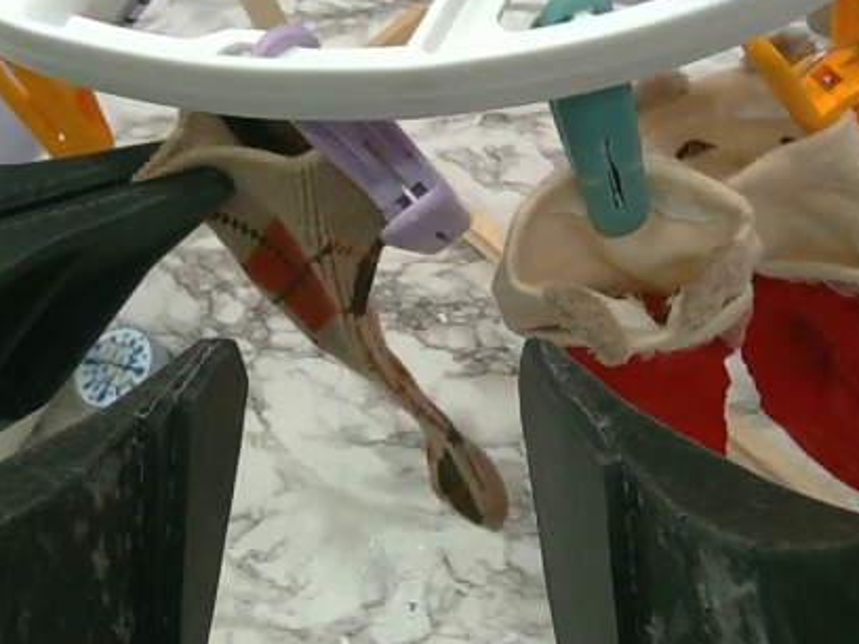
(1) Nudge the brown patterned sock at (329, 268) a little rightward in the picture: are the teal clip at (603, 142) and the brown patterned sock at (329, 268) then further apart or closer together?
Solution: Closer together
(2) In a Ken Burns effect going from the tan cuff at (676, 247) to the brown patterned sock at (329, 268), does the view drift right or left?
Solution: Left
(3) Sliding the purple clip at (371, 173) toward the teal clip at (603, 142)? Push it right or left, as the camera sees it?
Solution: Right
(4) Quick one, camera's view: which side of the tan cuff at (676, 247) is closer to the gripper, right or left?
Solution: Left
